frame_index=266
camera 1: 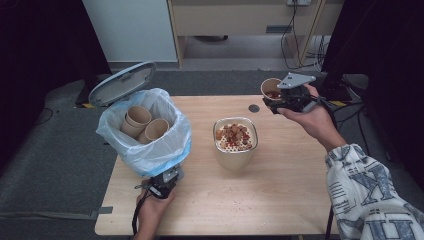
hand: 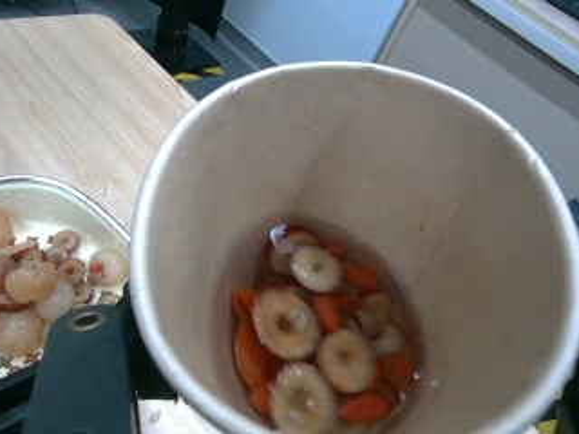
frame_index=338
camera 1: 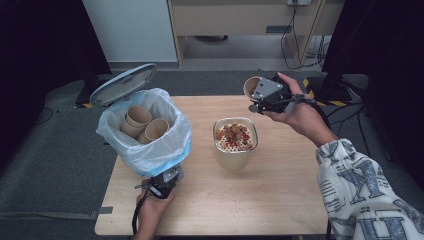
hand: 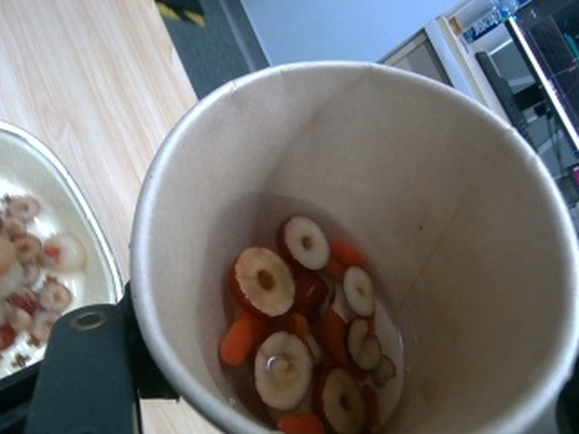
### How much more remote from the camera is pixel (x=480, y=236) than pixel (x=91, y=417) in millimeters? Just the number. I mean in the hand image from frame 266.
40

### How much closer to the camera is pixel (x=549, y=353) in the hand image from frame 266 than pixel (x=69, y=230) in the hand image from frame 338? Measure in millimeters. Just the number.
162

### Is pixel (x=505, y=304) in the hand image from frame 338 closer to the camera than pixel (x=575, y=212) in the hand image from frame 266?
yes

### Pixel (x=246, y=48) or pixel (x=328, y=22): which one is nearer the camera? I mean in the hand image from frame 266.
pixel (x=328, y=22)

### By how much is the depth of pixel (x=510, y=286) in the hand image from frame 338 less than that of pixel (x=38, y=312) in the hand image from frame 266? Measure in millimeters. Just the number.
123

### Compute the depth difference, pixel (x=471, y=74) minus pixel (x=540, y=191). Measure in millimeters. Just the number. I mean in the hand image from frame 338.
1160

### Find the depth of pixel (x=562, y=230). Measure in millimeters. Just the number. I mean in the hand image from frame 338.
70

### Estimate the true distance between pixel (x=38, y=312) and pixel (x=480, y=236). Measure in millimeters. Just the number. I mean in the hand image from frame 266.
210

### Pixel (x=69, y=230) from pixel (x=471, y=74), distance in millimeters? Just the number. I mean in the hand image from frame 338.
1315

